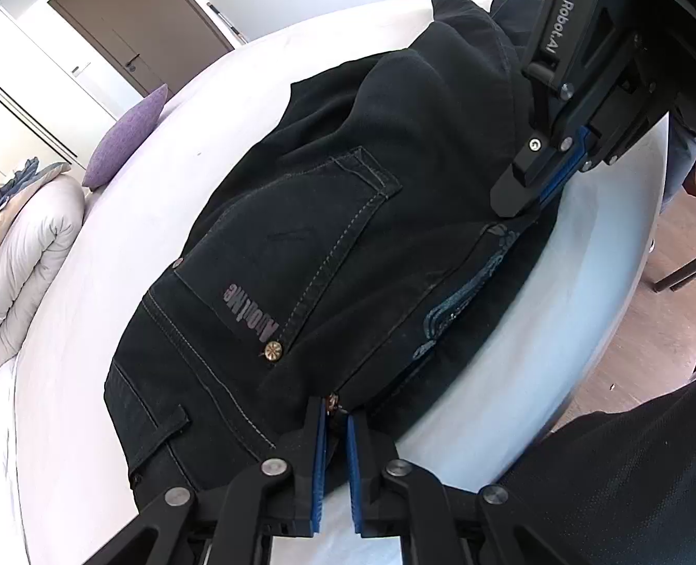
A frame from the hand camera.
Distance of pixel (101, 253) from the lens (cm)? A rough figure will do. Around 47 centimeters.
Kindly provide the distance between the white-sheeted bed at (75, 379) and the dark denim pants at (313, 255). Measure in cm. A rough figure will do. I get 41 centimeters.
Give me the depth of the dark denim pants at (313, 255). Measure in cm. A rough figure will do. The camera is 17 centimeters from the dark denim pants at (313, 255).
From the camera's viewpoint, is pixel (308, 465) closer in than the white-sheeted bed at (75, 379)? Yes
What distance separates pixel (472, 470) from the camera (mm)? Its depth is about 111 millimeters.
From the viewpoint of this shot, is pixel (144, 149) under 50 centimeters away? No
